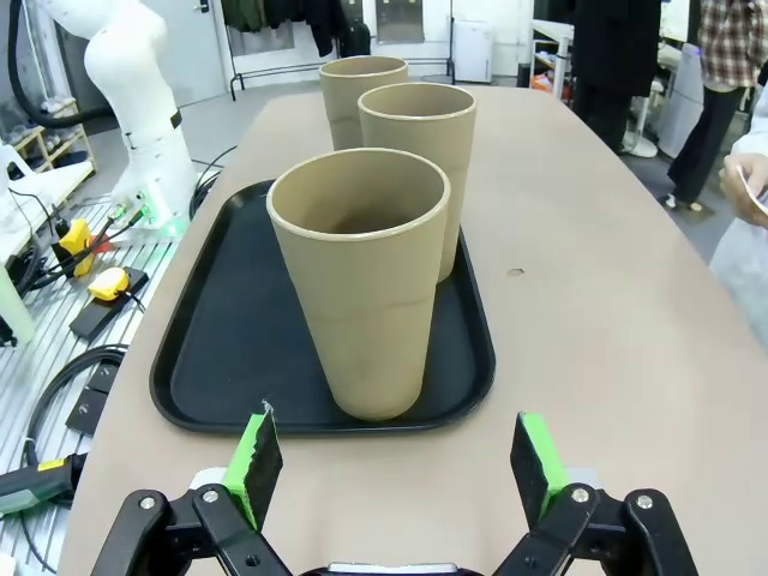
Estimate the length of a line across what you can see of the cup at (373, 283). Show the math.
Real size ≈ 7.3 cm
Endpoints: (288, 271), (434, 292)
Apparent size = sqrt((434 - 288)^2 + (292 - 271)^2) = 148 px
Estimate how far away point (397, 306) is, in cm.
20.3
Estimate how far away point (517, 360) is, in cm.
32.0
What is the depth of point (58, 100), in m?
2.299
